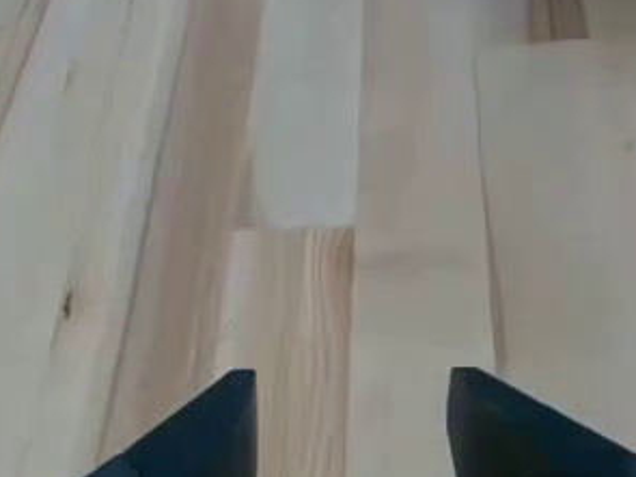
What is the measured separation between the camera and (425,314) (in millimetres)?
222

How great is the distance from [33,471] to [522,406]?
0.586ft

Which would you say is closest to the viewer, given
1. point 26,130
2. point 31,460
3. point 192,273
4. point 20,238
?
point 31,460

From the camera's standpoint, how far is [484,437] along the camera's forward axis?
9.0 cm

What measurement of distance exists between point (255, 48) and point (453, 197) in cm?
11.5

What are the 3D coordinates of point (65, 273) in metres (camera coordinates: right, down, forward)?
(-0.093, 0.013, 0.255)

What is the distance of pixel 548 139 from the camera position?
0.250m

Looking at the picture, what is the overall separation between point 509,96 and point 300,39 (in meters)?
0.091

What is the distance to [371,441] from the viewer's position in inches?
7.98

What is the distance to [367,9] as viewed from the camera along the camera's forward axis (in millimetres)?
303

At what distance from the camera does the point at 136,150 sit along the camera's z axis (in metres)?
0.282

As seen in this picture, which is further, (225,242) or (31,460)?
(225,242)

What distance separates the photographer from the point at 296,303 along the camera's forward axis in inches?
9.12

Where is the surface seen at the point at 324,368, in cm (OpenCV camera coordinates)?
(0.2, 4.1, 21.7)

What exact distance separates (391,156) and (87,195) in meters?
0.119

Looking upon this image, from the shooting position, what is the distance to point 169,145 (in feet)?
0.920

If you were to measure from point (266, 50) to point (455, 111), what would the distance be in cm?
8.8

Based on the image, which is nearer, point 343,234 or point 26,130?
point 343,234

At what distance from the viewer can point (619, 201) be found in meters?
0.232

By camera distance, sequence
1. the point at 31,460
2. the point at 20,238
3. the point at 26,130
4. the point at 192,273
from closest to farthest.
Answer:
the point at 31,460, the point at 192,273, the point at 20,238, the point at 26,130

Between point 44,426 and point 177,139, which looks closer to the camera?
point 44,426

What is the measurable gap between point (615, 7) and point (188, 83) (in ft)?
0.567

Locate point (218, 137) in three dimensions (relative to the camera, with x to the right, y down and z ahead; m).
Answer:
(-0.039, -0.040, 0.278)
